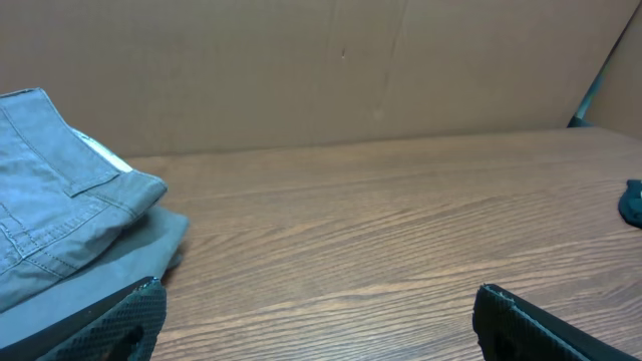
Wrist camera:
Of point 228,267 and point 444,146, nearest the camera position is point 228,267.
Of point 329,65 and point 406,110, nearest the camera position is point 329,65.
Of point 388,239 and point 391,192, nearest the camera position is point 388,239.
From the lens, point 603,32 is about 76.1 centimetres away.
Point 406,110 lies at a distance from point 388,239 of about 37.3 centimetres.
The real-world distance between point 228,267 and point 391,192 is approximately 27.6 centimetres.
